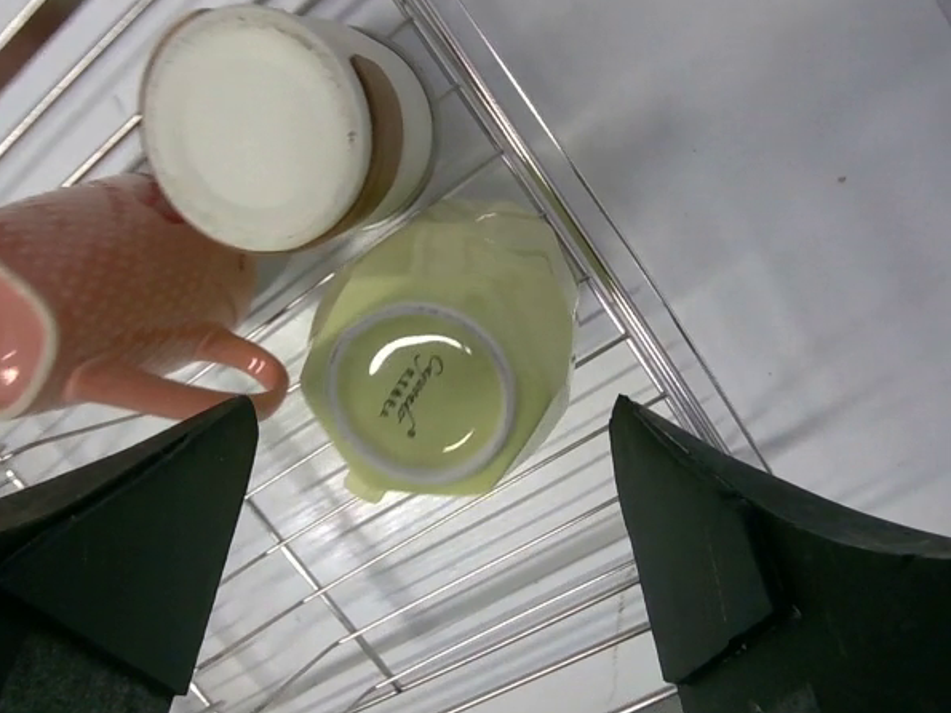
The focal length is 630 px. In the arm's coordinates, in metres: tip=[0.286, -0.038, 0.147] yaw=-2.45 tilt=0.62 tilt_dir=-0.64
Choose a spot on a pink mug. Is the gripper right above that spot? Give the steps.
Pink mug: pixel (79, 293)
Where the gripper would land: (434, 406)
Offset right in the picture ≈ -0.109 m
Offset up in the picture ≈ 0.022 m
Picture right, in the arm's axes = (cos(yaw), sin(yaw)) = (cos(-2.45), sin(-2.45)) = (-0.770, -0.638)
Picture up, in the arm's axes = (-sin(yaw), cos(yaw)) = (0.638, -0.770)
Move = offset right * picture right + offset up * picture up = -0.109 * (-0.770, -0.638) + 0.022 * (0.638, -0.770) = (0.098, 0.053) m
Goal = tip + move = (0.286, -0.038) + (0.098, 0.053) = (0.384, 0.015) m
Distance to move = sqrt(0.098^2 + 0.053^2) = 0.111 m
Lined up (within 0.02 m)? 0.111 >= 0.02, so no
